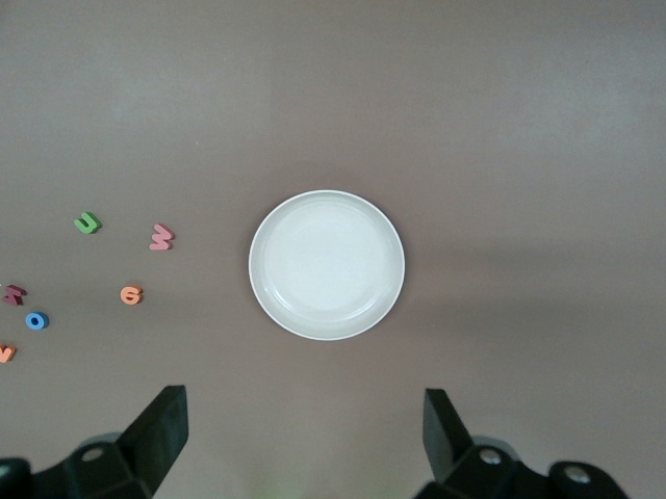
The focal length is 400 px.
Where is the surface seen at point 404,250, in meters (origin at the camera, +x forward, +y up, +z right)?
(0.529, 0.001, 0.090)

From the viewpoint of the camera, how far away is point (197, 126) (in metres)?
0.497

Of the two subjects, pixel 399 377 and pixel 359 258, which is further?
pixel 399 377

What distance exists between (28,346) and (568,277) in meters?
0.757

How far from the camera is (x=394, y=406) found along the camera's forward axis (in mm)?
584

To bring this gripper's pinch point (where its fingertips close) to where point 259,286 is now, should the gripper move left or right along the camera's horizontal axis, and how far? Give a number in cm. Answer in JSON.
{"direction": "left", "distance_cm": 8.8}

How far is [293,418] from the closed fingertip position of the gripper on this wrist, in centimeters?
46.9

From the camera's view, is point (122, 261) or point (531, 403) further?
point (531, 403)

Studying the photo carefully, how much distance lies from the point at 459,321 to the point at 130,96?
1.684 feet

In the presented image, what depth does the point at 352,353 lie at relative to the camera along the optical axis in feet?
1.854

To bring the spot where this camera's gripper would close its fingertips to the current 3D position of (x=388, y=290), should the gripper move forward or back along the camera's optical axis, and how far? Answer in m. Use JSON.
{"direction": "forward", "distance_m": 0.364}

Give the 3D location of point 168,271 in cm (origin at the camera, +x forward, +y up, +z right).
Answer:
(54.1, -2.8, -22.6)

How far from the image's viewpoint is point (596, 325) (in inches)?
21.65

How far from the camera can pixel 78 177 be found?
20.19 inches

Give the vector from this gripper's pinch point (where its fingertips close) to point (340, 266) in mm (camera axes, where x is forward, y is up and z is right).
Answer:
(368, 39, 18)

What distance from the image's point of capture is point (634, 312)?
1.788ft

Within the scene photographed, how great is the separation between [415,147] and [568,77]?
0.198 meters

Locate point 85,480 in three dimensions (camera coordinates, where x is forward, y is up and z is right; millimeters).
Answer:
(96, -55, -60)

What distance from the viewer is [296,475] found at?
61.5 centimetres

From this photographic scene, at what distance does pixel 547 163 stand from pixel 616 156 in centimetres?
8.6

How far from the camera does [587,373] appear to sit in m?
0.567

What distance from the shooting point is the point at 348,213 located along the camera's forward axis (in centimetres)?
51.3

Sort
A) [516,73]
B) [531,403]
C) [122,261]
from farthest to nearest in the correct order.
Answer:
[531,403] > [122,261] > [516,73]

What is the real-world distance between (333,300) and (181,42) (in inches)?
14.58

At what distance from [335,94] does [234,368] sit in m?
0.396

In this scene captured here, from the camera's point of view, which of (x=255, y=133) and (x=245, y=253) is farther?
(x=245, y=253)

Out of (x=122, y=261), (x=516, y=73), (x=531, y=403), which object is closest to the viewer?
(x=516, y=73)
